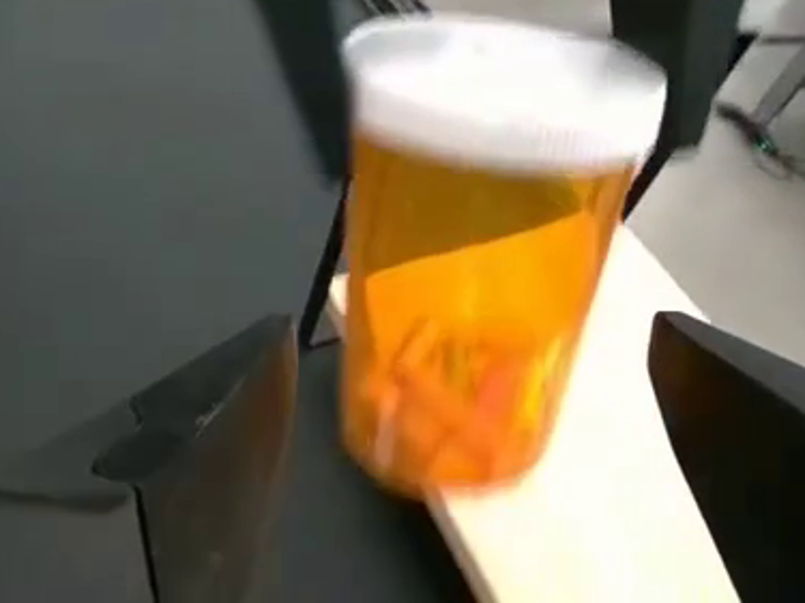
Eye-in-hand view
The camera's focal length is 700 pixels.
What's the distance from the claw tips to the white cap, in millimeters?
=> approx 41 mm
